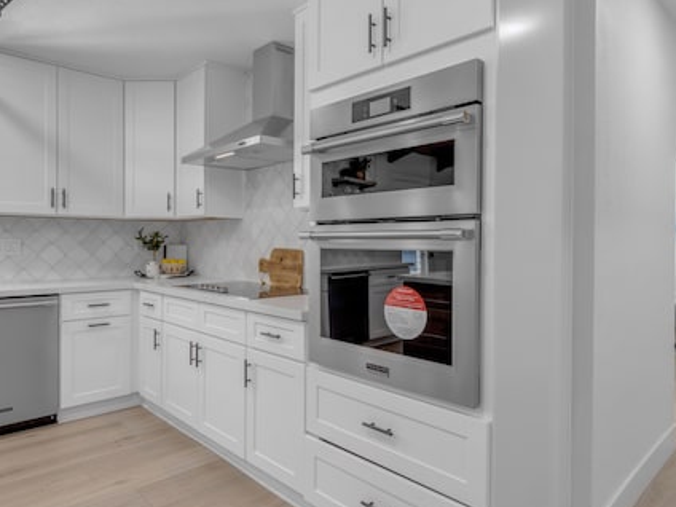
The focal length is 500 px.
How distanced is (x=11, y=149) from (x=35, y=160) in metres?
0.15

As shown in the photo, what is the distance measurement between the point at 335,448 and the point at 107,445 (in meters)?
1.70

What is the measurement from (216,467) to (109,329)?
1346 mm

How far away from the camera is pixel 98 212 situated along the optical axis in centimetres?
364

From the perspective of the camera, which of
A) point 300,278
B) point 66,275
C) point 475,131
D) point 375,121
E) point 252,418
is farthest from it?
point 66,275

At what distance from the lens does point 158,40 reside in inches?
122

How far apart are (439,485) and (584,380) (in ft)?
2.37

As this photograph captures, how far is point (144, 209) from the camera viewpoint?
3.78m

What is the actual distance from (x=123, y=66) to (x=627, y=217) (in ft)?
10.9

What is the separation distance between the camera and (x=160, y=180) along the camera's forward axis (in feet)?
12.3

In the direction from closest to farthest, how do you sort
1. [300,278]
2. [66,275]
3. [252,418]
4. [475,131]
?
1. [475,131]
2. [252,418]
3. [300,278]
4. [66,275]

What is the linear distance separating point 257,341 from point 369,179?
1.03 metres

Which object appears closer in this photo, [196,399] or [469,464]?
[469,464]

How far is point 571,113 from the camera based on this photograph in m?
1.90

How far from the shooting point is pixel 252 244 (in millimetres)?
3655

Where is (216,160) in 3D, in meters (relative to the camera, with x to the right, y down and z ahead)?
(-0.81, -0.62, 3.29)

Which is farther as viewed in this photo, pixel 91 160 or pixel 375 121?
pixel 91 160

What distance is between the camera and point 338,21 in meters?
1.92

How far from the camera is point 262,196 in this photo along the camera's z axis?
3.57 meters

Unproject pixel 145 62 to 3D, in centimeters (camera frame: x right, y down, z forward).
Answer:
(-136, -134, 347)

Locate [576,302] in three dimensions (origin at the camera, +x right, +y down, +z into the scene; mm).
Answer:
(902, 184, 1900)

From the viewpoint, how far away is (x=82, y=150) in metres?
3.55
